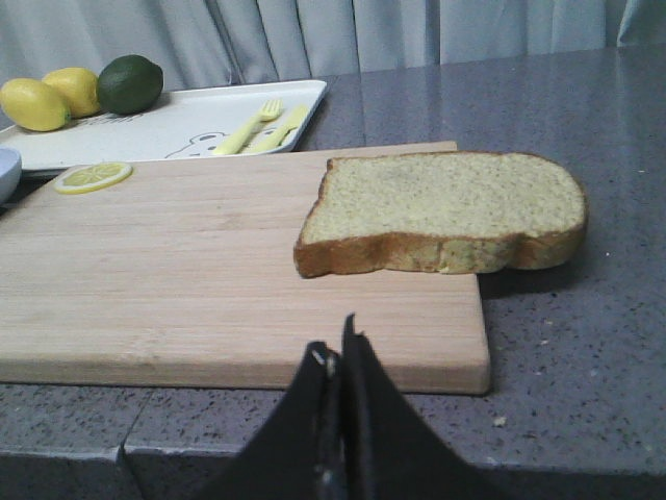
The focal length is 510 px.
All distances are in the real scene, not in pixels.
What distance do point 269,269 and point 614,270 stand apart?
0.173 metres

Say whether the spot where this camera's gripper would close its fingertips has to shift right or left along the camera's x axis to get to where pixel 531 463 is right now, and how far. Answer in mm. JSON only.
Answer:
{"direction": "right", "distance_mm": 63}

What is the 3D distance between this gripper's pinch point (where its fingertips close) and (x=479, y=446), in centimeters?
8.8

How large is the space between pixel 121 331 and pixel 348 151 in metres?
0.229

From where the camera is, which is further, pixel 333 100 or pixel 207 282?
pixel 333 100

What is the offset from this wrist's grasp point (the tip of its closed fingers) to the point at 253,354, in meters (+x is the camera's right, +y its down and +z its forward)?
(-0.034, 0.016, 0.094)

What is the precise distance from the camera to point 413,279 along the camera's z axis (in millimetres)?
244

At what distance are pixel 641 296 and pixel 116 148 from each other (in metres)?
0.482

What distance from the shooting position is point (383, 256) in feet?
0.820

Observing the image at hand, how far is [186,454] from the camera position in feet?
0.631

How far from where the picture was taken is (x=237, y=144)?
1.556 feet

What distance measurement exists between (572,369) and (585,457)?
4.1 cm

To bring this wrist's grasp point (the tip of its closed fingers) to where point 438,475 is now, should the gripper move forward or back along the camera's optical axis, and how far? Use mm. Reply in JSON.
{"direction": "back", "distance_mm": 52}

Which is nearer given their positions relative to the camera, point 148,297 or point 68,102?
point 148,297

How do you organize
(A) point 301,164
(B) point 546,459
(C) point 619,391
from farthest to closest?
(A) point 301,164 → (C) point 619,391 → (B) point 546,459

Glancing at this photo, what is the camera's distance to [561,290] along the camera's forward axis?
0.817 feet

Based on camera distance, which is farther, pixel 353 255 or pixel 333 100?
pixel 333 100

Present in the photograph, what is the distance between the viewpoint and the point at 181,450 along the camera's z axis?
19.3 cm

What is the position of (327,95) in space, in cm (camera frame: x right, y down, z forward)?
(-0.3, -17.8, 64.0)

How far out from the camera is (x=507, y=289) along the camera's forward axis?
25.6 centimetres

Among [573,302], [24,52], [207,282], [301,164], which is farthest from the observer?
[24,52]

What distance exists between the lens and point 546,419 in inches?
7.25

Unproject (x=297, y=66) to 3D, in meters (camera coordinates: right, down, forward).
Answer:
(-0.047, -0.247, 0.740)

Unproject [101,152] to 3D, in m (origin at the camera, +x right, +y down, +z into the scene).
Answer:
(-0.233, -0.087, 0.526)

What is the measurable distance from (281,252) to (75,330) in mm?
106

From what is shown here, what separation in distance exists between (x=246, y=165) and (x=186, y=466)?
25.4cm

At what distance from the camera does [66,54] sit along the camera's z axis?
2.576 feet
